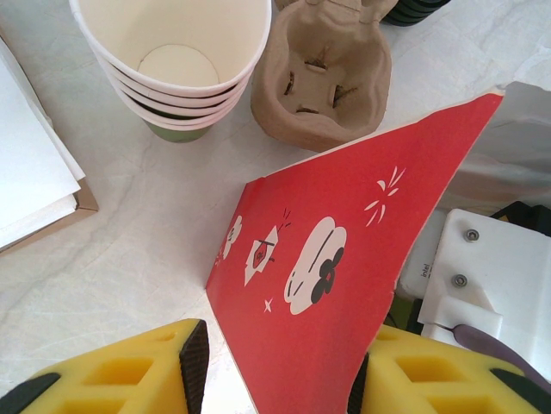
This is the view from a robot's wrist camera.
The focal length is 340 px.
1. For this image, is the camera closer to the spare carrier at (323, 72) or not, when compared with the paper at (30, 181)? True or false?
False.
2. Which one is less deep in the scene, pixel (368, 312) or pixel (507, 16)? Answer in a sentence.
Pixel (368, 312) is nearer.
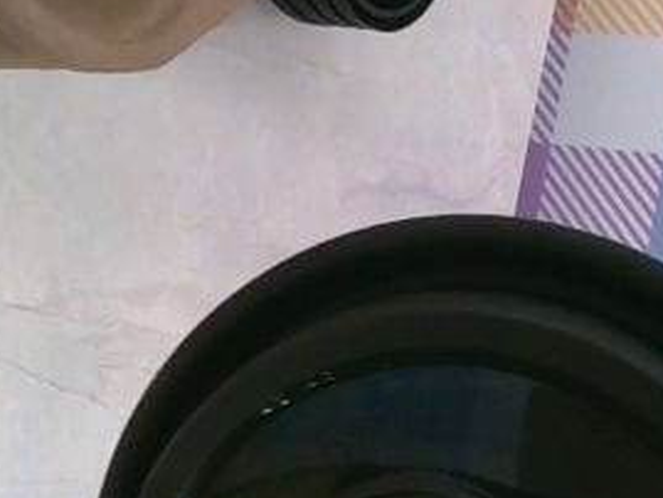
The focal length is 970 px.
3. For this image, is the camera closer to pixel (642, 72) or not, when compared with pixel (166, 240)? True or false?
False.
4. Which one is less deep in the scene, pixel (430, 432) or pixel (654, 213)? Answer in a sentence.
Pixel (430, 432) is nearer.
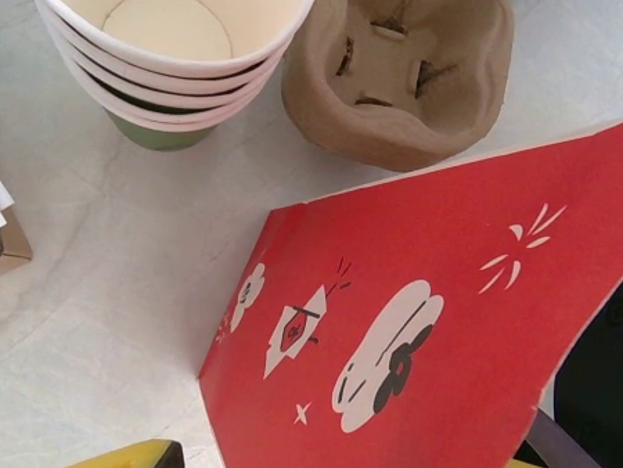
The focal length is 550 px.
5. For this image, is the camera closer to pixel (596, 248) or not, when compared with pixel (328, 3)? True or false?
True.
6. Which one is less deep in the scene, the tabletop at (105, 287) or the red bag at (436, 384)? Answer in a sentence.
The red bag is nearer.
